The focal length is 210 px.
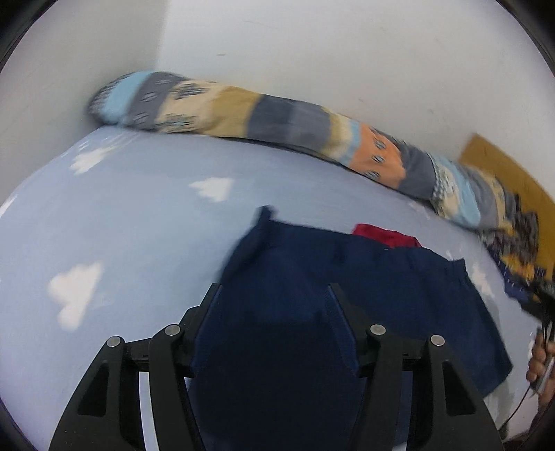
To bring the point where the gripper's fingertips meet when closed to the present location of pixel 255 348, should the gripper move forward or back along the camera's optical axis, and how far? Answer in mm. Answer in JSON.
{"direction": "forward", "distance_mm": 57}

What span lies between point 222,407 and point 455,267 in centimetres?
51.7

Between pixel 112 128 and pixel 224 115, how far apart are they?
0.438m

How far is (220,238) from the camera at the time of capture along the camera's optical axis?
0.303 m

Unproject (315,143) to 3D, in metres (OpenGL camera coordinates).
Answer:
(0.110, 0.249, -0.553)

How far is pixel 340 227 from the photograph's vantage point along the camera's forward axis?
384mm

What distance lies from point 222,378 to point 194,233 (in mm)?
205

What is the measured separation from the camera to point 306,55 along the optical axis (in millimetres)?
751

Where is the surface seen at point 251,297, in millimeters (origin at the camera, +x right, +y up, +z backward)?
(-28, -71, -229)

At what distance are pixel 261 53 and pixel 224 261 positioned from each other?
3.354ft

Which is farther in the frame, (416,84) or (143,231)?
(416,84)

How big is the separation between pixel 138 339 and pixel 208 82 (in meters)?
0.716

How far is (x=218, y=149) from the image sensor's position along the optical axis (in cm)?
51.2

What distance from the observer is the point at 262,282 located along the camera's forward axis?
243mm

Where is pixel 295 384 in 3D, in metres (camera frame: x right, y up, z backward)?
(0.018, -0.147, -0.167)

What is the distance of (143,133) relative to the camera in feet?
1.706

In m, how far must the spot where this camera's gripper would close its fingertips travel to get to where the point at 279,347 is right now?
0.102

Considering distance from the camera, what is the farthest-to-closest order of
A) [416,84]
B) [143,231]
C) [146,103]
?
[416,84], [146,103], [143,231]

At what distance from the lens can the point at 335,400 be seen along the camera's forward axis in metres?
0.158

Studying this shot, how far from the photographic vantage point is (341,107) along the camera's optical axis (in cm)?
92.3

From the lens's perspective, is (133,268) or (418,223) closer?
(133,268)

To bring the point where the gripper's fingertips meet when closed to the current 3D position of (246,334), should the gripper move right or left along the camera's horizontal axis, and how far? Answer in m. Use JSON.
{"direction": "left", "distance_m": 0.030}

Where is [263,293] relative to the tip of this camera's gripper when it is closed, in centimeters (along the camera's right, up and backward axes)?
(-1.5, -3.4, -10.4)

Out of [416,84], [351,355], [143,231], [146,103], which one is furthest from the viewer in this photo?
[416,84]

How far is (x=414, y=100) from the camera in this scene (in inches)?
32.06

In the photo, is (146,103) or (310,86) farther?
(310,86)

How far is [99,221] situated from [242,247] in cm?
25.3
